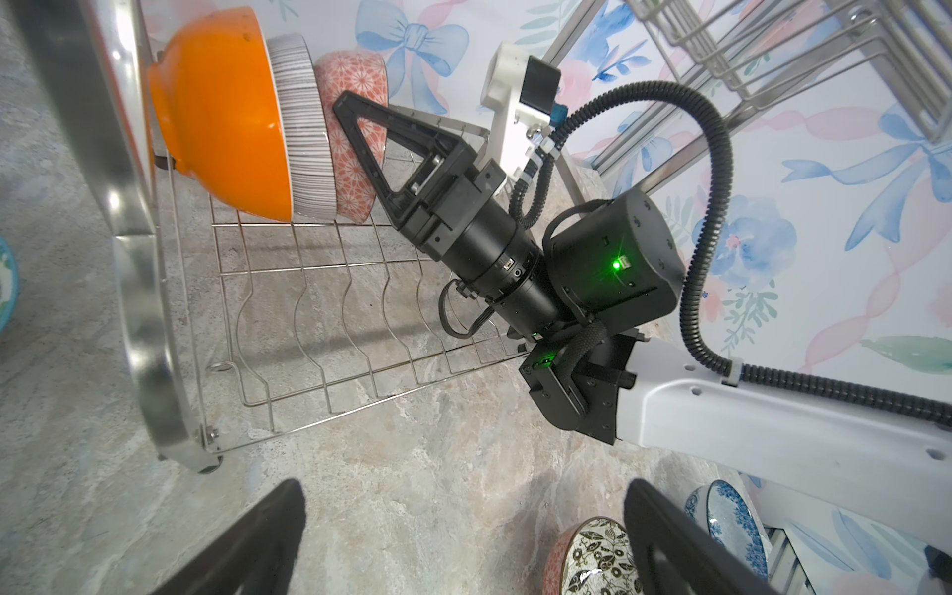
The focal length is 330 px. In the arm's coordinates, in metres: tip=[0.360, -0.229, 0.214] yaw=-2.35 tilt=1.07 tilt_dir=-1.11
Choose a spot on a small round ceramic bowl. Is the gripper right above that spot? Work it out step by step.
Small round ceramic bowl: pixel (590, 565)
Spot straight below the gripper: (326, 505)
Gap right in the picture ≈ 0.255 m
Gap up in the picture ≈ -0.050 m
Picture right, in the arm's axes = (cos(yaw), sin(yaw)) = (cos(-2.35), sin(-2.35)) = (-0.703, -0.711)
Picture up, in the arm's axes = (-sin(yaw), cos(yaw)) = (0.711, -0.703)
Move = gap right · picture right + gap up · picture up = 0.255 · (-0.703, -0.711) + (-0.050) · (0.711, -0.703) = (-0.215, -0.146) m
New position = tip + move = (0.360, -0.229) + (-0.215, -0.146) = (0.145, -0.375) m
Distance to move = √((-0.215)² + (-0.146)²) = 0.260 m
Lined up (within 0.02 m)? 0.260 ≥ 0.02, so no
